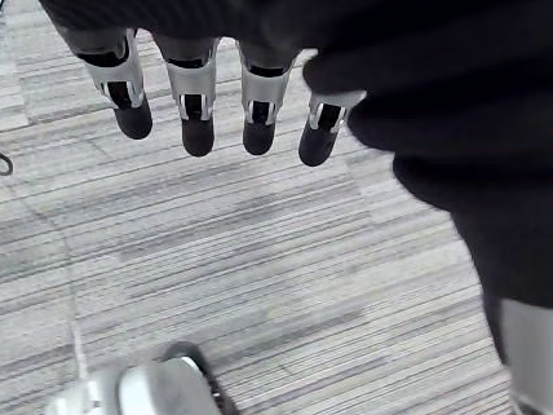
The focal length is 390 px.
The spot at x=195, y=206 appears at a camera distance of 57.9 centimeters.
The spot at x=266, y=184 appears at a camera distance of 60.4 centimeters.
The range from the camera to the spot at x=235, y=127 is 63.0 centimeters.
Looking through the camera, the spot at x=237, y=279 is about 54.7 centimeters away.
From the lens, the spot at x=123, y=360 is about 49.3 centimeters away.
Of the spot at x=125, y=76 and the spot at x=421, y=179, the one with the larger depth is the spot at x=125, y=76.
Measured point to point, the spot at x=237, y=279 and the spot at x=123, y=360 are 17.4 centimeters apart.
